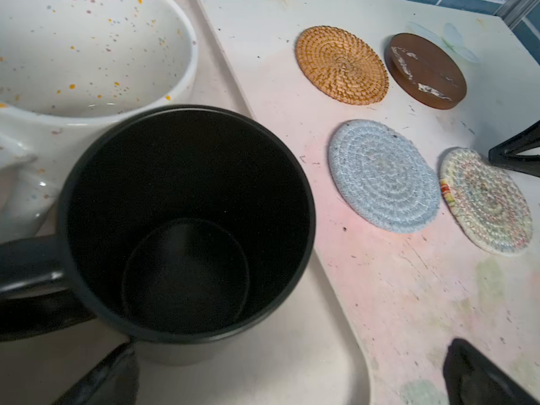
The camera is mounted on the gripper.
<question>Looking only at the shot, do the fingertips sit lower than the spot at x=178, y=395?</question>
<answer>no</answer>
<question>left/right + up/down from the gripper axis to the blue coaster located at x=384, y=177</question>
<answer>right by 8.4 cm; down by 3.8 cm</answer>
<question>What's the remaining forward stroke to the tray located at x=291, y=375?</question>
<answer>4.9 cm</answer>
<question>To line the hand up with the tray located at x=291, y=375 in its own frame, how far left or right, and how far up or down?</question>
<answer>right by 0.2 cm; down by 8.7 cm</answer>
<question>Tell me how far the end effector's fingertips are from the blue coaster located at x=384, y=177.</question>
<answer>20.1 cm</answer>
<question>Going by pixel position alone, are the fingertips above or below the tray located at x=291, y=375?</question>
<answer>above</answer>
